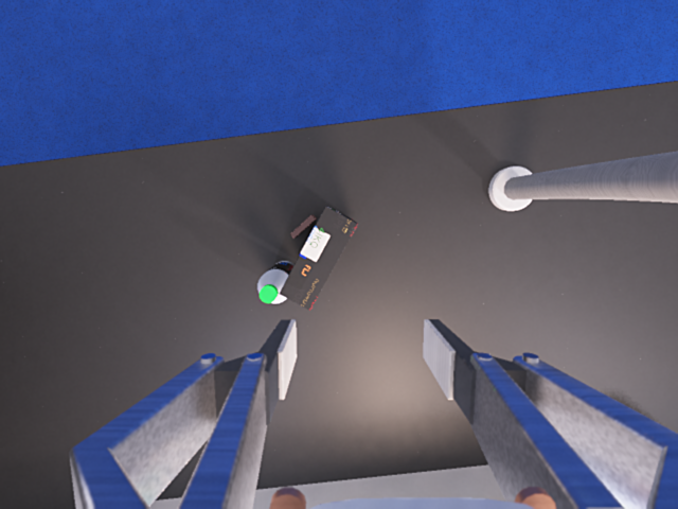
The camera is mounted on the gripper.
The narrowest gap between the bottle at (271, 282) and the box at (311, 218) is 57 mm.
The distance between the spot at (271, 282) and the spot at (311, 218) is 163 mm.
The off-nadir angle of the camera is 8°.
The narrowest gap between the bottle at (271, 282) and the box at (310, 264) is 14 mm.
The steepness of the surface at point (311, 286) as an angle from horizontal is 0°.
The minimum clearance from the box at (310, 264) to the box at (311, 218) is 15 mm.
